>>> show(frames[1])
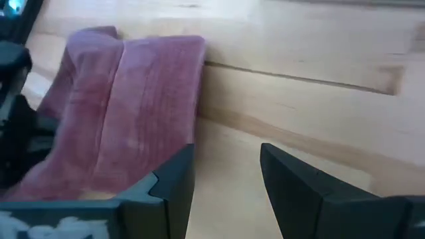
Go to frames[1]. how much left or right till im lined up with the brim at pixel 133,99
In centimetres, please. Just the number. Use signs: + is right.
-7.4
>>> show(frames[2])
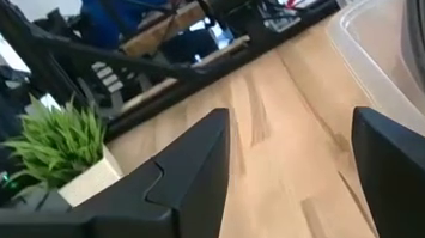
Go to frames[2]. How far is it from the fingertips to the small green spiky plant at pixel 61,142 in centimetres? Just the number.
44.7
